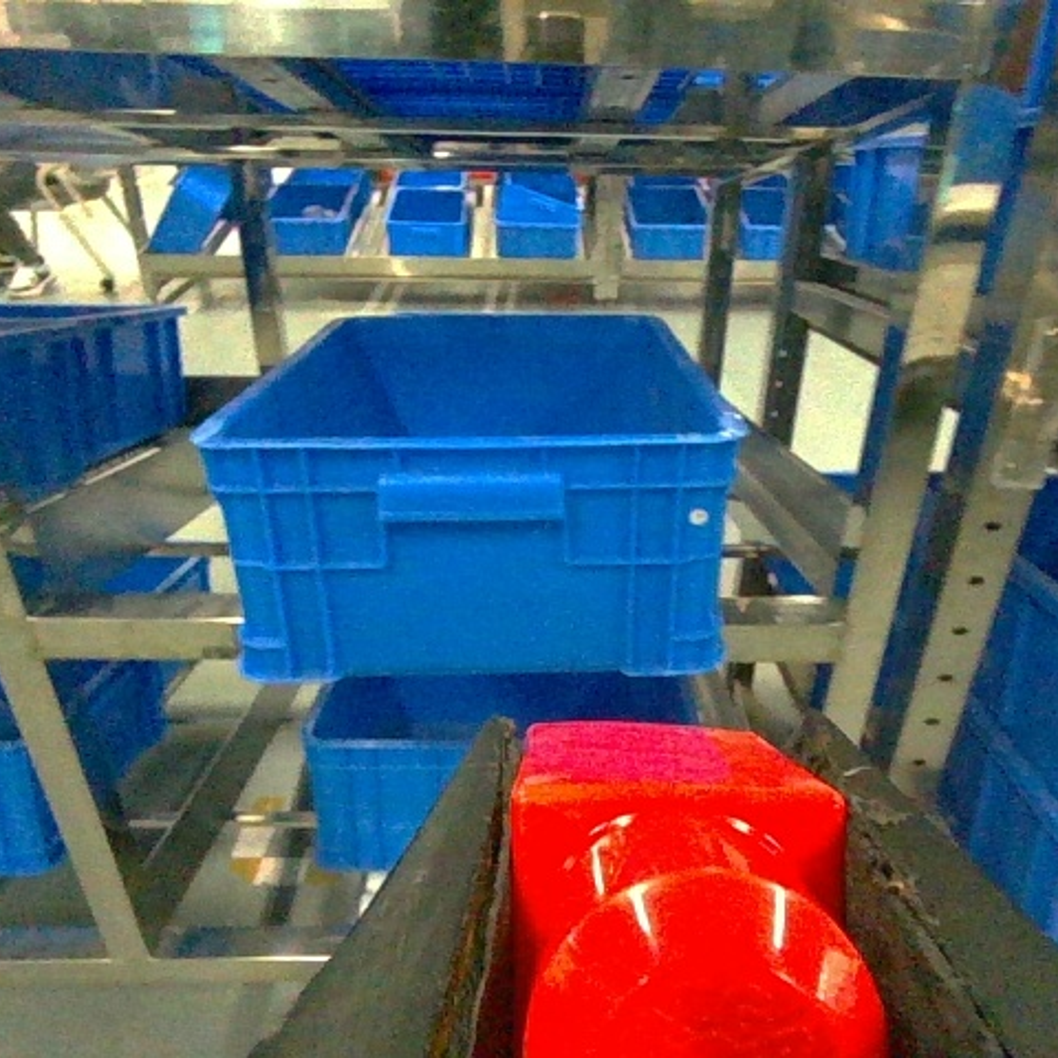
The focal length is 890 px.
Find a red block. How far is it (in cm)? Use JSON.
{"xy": [675, 880], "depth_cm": 7.0}
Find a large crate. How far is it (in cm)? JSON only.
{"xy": [477, 519], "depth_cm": 51.6}
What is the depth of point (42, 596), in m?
0.696
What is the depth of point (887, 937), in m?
0.076
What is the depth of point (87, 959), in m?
0.876
